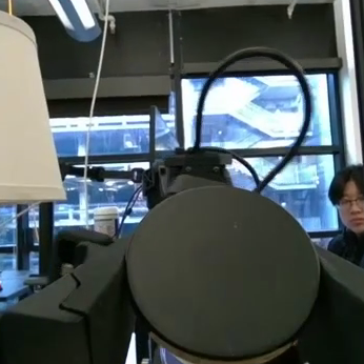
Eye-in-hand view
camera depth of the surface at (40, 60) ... 3.27 metres.
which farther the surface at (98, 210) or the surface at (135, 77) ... The surface at (135, 77).
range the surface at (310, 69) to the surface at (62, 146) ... 2.52 metres.
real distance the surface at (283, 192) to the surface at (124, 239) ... 3.46 metres.
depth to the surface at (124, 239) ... 0.10 metres.
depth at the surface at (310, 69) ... 3.30 metres.
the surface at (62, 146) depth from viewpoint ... 3.30 metres.
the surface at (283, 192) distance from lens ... 3.40 metres.
